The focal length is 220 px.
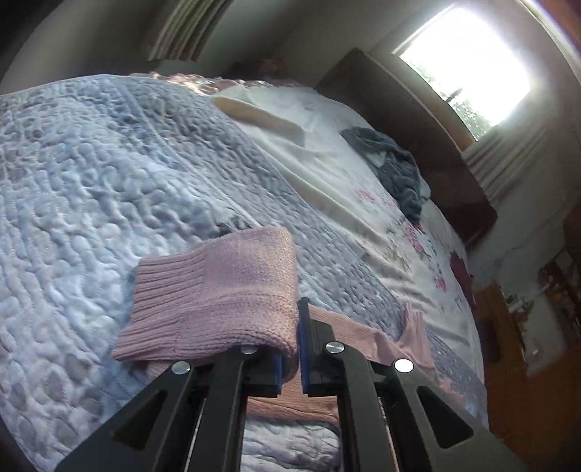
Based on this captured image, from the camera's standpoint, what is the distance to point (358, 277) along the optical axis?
1.356 ft

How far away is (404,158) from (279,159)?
3.174 ft

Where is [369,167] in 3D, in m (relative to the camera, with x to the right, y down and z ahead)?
(0.359, -0.361, 0.927)

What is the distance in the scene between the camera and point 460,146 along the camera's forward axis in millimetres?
1226

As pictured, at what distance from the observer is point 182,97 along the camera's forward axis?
0.29 m

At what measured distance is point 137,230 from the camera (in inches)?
7.08

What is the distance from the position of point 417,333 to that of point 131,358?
21.04 inches

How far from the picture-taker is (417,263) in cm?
72.2

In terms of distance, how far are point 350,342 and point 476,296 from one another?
2.44 metres

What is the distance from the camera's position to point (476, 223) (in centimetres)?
136.7

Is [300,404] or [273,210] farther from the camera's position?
[273,210]

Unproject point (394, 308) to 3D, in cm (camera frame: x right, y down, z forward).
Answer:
(24.1, 14.2, 46.2)

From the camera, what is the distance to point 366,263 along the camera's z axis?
466 mm

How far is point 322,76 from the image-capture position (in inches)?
49.44

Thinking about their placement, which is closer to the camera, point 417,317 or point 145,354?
point 145,354

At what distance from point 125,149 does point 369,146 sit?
1021 mm

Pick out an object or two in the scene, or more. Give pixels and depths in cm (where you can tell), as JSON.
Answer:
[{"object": "crumpled grey-blue garment", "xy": [395, 167], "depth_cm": 97.4}, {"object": "cream folded cloth", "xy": [275, 116], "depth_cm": 50.0}, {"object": "floral sheet", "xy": [399, 232], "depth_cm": 73.9}, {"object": "bed", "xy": [90, 174]}]

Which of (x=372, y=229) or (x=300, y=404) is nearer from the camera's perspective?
(x=300, y=404)
